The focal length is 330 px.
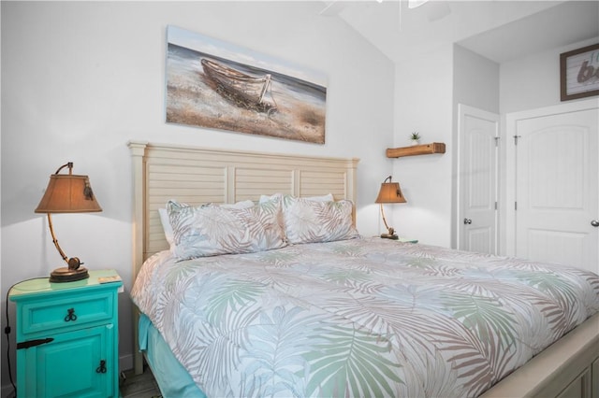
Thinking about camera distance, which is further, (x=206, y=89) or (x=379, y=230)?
(x=379, y=230)

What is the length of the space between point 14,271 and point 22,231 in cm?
23

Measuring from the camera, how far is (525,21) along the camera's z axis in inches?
118

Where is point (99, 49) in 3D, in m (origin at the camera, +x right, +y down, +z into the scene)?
(-1.32, -0.98, 2.19)

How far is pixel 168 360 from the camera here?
1577 millimetres

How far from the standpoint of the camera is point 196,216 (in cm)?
205

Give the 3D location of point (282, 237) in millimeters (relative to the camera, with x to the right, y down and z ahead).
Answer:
(-125, 281, 2410)

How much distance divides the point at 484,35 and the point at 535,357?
10.3ft

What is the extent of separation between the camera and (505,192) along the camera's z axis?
12.7ft

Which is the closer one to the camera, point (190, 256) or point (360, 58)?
point (190, 256)

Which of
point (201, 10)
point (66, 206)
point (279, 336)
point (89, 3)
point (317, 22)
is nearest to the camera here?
point (279, 336)

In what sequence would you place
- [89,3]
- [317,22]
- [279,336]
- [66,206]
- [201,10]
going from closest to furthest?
[279,336] → [66,206] → [89,3] → [201,10] → [317,22]

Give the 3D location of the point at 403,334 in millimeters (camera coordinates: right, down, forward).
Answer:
(275, 359, 877)

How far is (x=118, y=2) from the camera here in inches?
88.7

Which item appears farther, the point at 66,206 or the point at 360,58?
the point at 360,58

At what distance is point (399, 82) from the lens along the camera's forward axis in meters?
3.92

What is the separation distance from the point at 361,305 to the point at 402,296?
0.21 metres

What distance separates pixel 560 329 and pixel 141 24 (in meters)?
2.93

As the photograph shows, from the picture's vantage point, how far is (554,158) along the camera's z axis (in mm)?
3514

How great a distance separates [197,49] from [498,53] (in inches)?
126

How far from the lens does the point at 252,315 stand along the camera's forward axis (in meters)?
1.09

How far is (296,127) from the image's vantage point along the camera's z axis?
3.12 m

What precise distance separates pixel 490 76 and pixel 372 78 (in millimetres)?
1366
